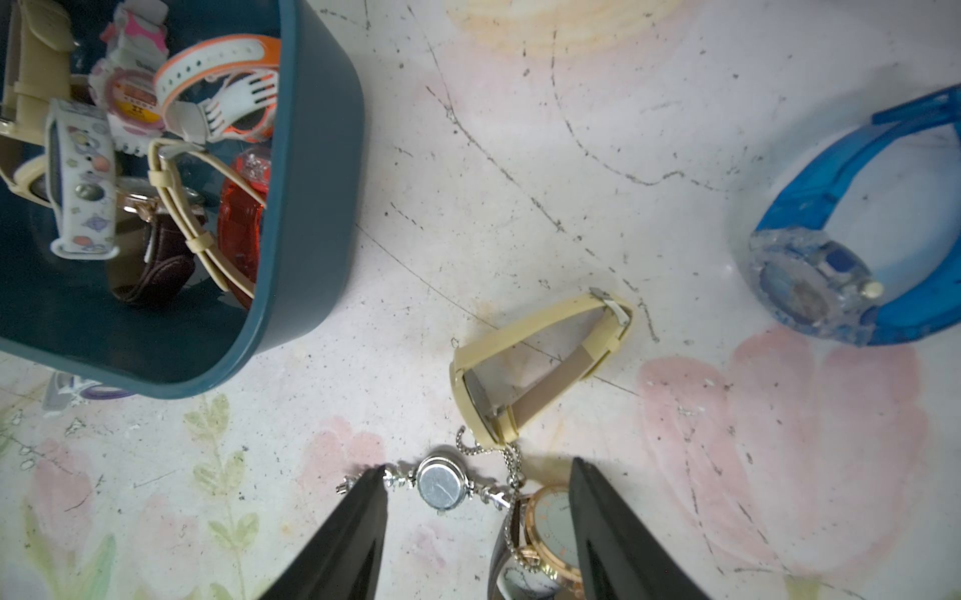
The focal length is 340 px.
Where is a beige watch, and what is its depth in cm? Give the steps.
Pixel: (502, 423)
Endpoints: (458, 408), (630, 329)
Size in the image = √((630 - 458)² + (408 - 329)²) = 189 px
Physical size ≈ 7.4 cm
Distance from the camera = focal length · physical size / size in the image = 340 · 7.4 / 189 = 13.3 cm
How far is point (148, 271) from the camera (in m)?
0.166
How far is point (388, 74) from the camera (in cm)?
16.5
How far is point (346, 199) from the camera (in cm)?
15.2
